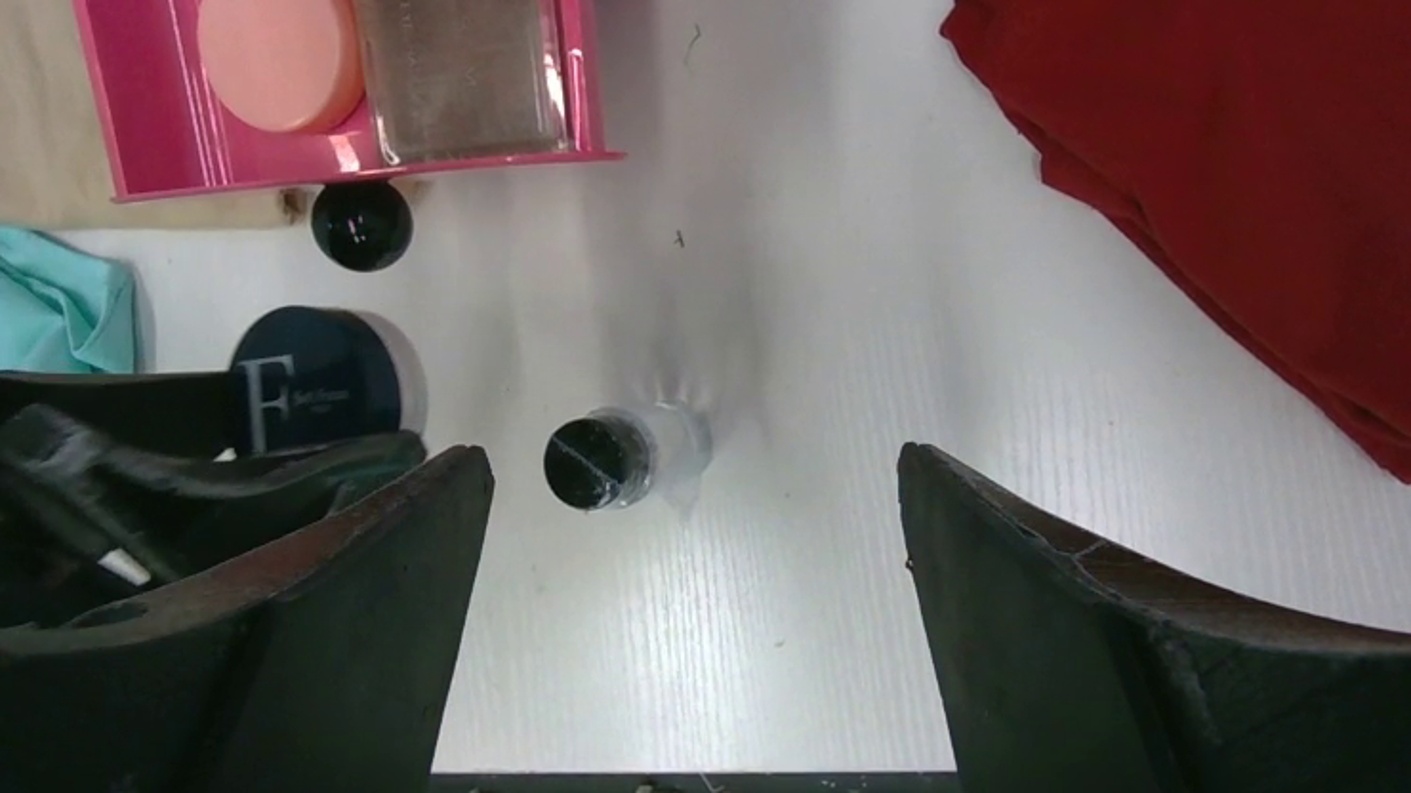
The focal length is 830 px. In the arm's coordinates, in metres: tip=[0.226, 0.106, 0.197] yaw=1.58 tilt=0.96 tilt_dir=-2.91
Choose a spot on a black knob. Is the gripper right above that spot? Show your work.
Black knob: pixel (359, 208)
Going straight down, the gripper lands at: (835, 430)
Offset right in the image ≈ -0.127 m
Offset up in the image ≈ 0.070 m
Image right, in the arm's axes = (cos(yaw), sin(yaw)) = (cos(1.58), sin(1.58)) = (-0.009, 1.000)
Image up, in the arm's axes = (-sin(yaw), cos(yaw)) = (-1.000, -0.009)
Move = offset right × image right + offset up × image up = -0.127 × (-0.009, 1.000) + 0.070 × (-1.000, -0.009) = (-0.069, -0.128) m
Goal = tip + move = (0.226, 0.106) + (-0.069, -0.128) = (0.157, -0.022) m
Length of the move = √((-0.069)² + (-0.128)²) = 0.145 m
Lined up (within 0.02 m)? 0.145 ≥ 0.02, so no
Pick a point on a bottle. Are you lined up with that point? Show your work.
Bottle: pixel (630, 452)
Going straight down, the gripper lands at: (835, 430)
Offset right in the image ≈ -0.054 m
Offset up in the image ≈ -0.006 m
Image right, in the arm's axes = (cos(yaw), sin(yaw)) = (cos(1.58), sin(1.58)) = (-0.009, 1.000)
Image up, in the arm's axes = (-sin(yaw), cos(yaw)) = (-1.000, -0.009)
Move = offset right × image right + offset up × image up = -0.054 × (-0.009, 1.000) + (-0.006) × (-1.000, -0.009) = (0.006, -0.054) m
Goal = tip + move = (0.226, 0.106) + (0.006, -0.054) = (0.232, 0.052) m
Length of the move = √(0.006² + (-0.054)²) = 0.054 m
Lined up (within 0.02 m)? 0.054 ≥ 0.02, so no
